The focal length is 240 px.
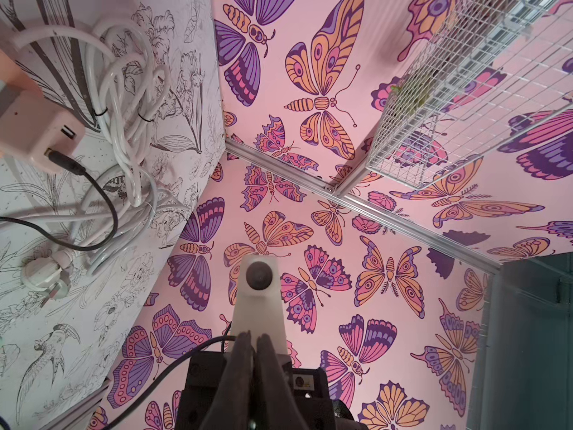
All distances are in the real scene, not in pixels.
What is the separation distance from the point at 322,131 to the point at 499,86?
1.029ft

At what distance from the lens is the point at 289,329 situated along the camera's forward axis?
2.318ft

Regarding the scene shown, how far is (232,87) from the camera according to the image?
586 mm

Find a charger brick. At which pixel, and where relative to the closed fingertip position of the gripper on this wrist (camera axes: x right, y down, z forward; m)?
(30, 138), offset (-0.149, -0.095, 0.037)

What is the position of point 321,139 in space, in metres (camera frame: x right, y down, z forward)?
(0.086, -0.186, 0.643)

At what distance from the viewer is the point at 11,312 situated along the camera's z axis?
235 mm

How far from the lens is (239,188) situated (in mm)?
790

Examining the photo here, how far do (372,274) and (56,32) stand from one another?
2.709ft

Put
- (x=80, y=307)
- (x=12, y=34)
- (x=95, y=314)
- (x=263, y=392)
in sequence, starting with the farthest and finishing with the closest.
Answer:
(x=95, y=314)
(x=80, y=307)
(x=12, y=34)
(x=263, y=392)

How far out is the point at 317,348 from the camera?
70.8cm

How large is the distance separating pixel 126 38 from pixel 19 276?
0.902 feet

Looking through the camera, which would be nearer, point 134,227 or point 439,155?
point 134,227

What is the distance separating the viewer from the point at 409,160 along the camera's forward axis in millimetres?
597

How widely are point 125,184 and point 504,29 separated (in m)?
0.50

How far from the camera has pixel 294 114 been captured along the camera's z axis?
59.6 centimetres

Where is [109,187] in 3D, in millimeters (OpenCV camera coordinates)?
(-254, -36, 314)

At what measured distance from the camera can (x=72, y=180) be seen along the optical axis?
0.817 ft

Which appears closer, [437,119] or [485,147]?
[437,119]
